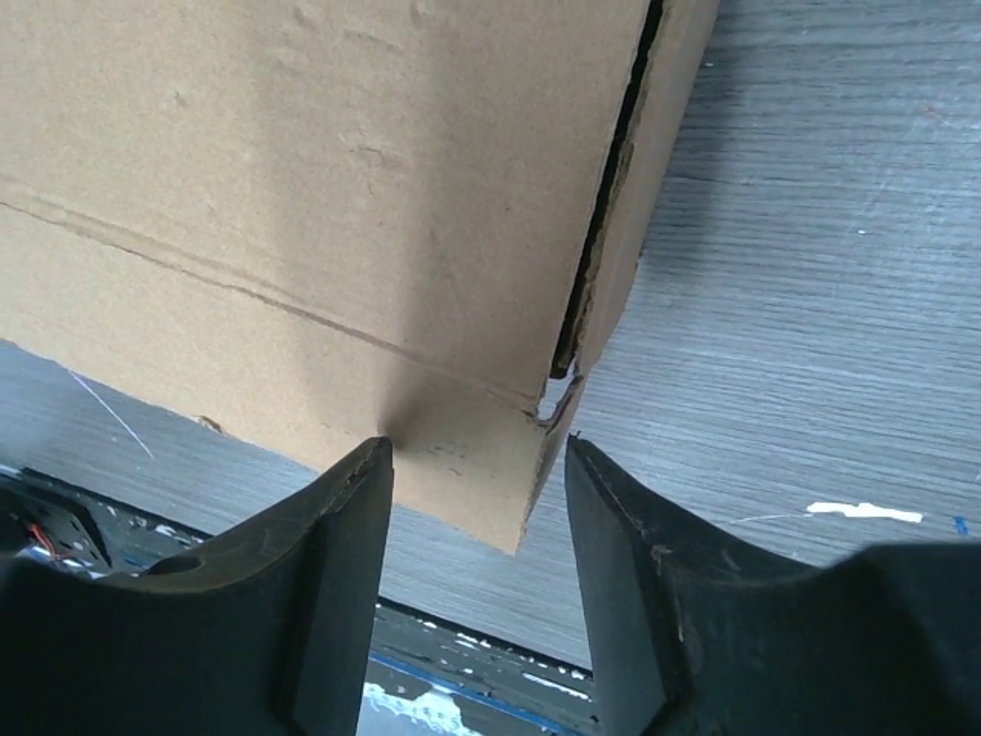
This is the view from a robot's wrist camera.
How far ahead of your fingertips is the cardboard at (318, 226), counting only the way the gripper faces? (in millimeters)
23
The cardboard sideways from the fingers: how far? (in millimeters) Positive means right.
-32
